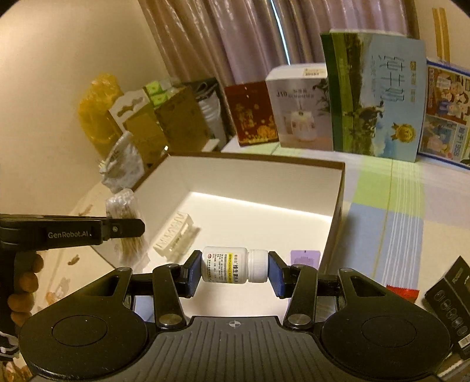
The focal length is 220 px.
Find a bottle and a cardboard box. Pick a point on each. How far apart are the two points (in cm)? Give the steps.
Bottle: at (222, 264), depth ≈ 12.5 cm
Cardboard box: at (281, 204), depth ≈ 38.9 cm
Gap in the image plane ≈ 9.6 cm
Depth gap = 38.9 - 12.5 = 26.4 cm
Total distance = √(gap in the image plane² + depth gap²) = √(9.6² + 26.4²) = 28.1 cm
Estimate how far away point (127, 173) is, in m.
1.046
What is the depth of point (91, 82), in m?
1.150
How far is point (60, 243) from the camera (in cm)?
10.7
